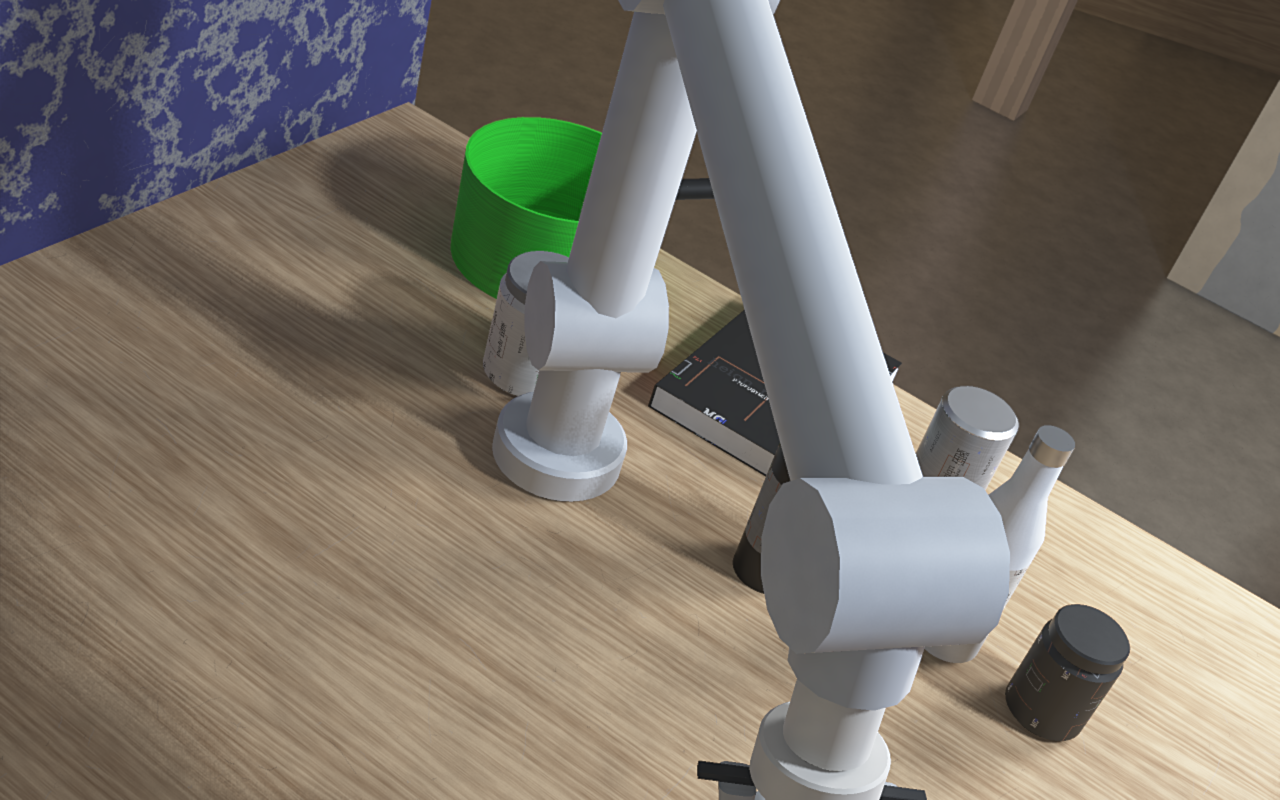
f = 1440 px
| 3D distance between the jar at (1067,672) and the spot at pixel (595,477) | 1.4 feet |
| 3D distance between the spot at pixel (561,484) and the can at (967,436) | 1.2 feet |
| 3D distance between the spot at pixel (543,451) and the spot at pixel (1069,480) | 5.2 feet |
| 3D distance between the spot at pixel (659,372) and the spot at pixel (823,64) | 8.2 feet |
